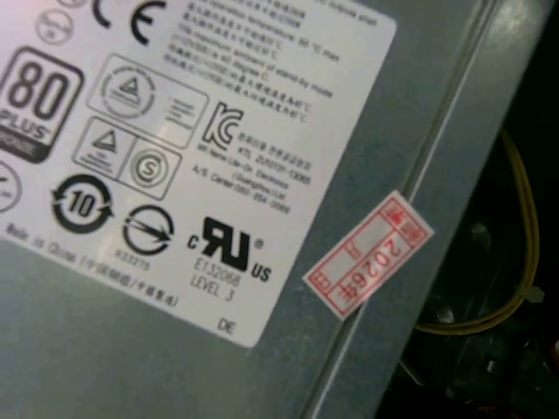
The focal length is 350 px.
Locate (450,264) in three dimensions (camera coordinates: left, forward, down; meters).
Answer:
(-0.097, 0.195, 0.029)

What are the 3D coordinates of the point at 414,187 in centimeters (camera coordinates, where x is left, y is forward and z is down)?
(-1.6, 4.1, -0.3)

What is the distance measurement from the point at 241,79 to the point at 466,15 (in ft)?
0.093

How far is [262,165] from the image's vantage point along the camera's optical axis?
0.040m

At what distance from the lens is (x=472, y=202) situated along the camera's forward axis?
196 mm

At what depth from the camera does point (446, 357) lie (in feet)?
0.621

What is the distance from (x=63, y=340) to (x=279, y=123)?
3.5cm

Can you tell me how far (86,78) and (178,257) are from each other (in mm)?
24

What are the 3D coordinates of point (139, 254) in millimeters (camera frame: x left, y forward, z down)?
(16, 40, 5)

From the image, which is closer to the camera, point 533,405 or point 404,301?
point 404,301

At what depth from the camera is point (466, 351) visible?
188 millimetres

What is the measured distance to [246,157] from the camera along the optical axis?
40 mm

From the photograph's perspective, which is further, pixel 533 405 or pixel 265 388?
pixel 533 405

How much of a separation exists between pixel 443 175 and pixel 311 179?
0.62 inches

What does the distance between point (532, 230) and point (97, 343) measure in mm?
124

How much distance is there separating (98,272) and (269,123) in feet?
0.086

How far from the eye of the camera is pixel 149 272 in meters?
0.040

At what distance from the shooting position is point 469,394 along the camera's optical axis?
18.7 centimetres

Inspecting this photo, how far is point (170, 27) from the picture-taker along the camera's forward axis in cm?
4.0

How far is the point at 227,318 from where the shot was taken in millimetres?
40

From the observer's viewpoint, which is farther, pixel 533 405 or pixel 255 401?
pixel 533 405
